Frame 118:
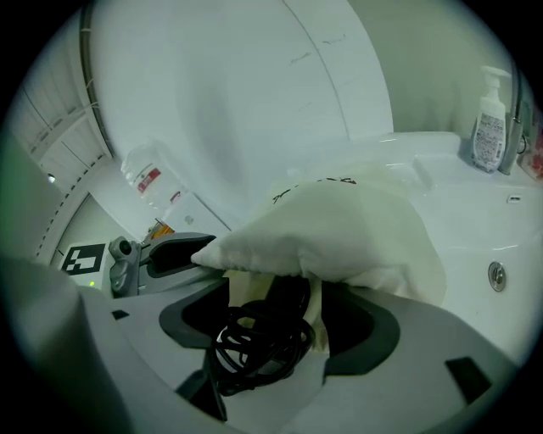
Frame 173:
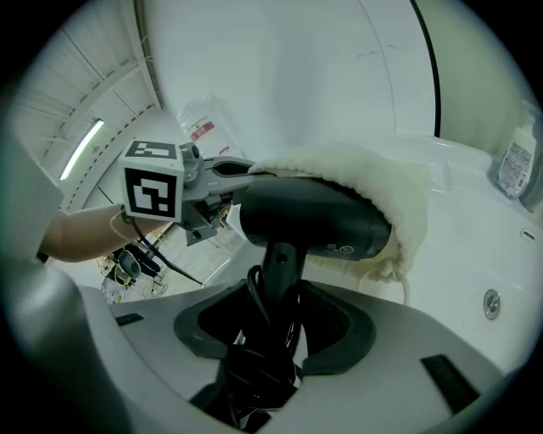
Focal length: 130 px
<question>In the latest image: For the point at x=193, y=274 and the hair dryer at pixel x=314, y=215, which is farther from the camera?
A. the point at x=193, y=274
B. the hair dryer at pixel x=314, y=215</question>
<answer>A</answer>
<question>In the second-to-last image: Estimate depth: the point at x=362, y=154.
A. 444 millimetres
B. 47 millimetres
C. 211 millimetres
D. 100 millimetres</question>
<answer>C</answer>
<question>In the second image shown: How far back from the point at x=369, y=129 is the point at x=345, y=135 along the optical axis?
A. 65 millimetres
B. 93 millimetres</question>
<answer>A</answer>
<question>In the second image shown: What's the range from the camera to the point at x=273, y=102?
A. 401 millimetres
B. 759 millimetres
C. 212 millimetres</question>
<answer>A</answer>
